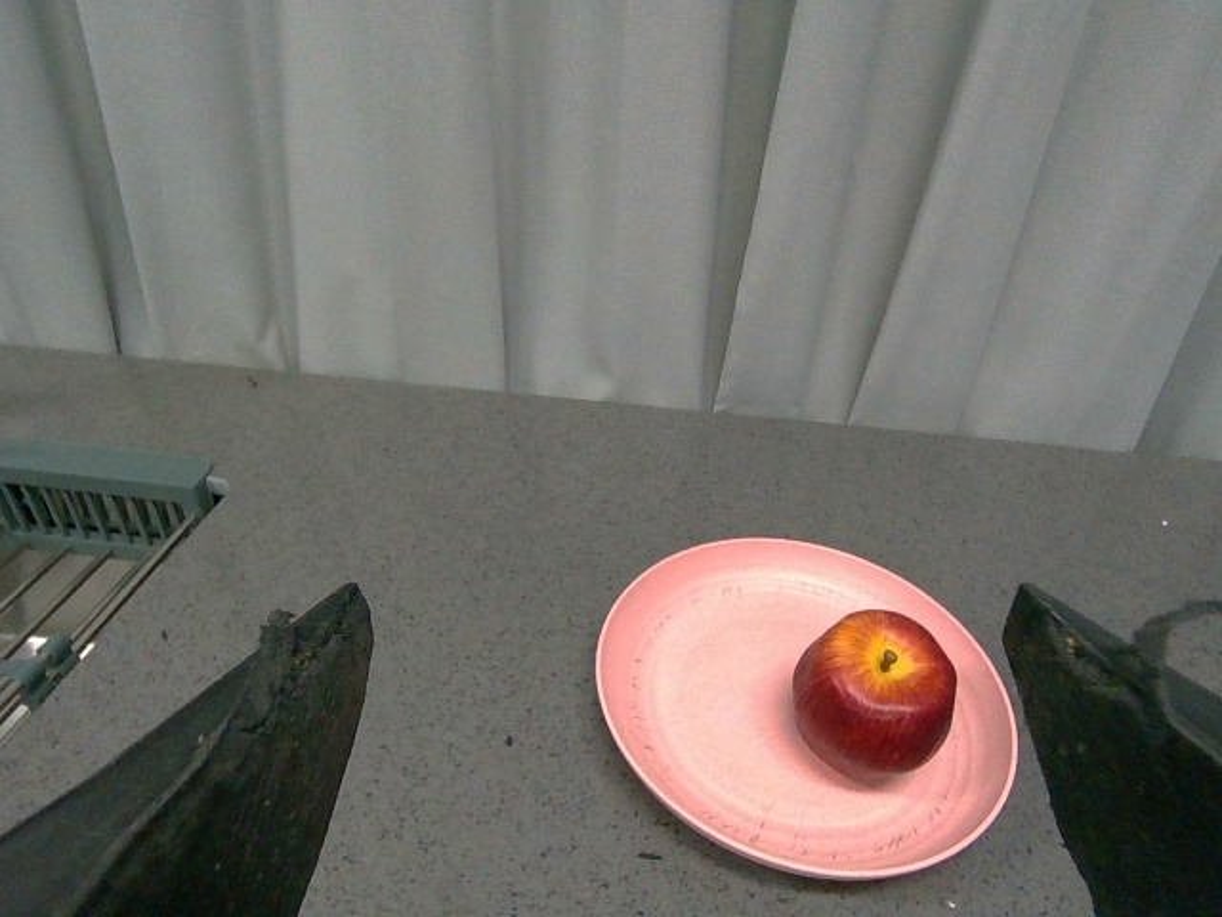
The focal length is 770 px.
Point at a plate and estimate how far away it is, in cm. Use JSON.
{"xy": [701, 640], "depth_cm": 47.3}
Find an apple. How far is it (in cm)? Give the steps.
Position in the image: (875, 679)
Edges: (817, 754), (933, 638)
Apparent span = sqrt((933 - 817)^2 + (754 - 638)^2) = 164 px
Physical span: about 8.3 cm
Depth = focal length * physical span / apparent span = 770 * 8.3 / 164 = 39.0 cm
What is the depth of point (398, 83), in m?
0.601
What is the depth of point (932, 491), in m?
0.639
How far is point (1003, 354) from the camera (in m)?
0.675
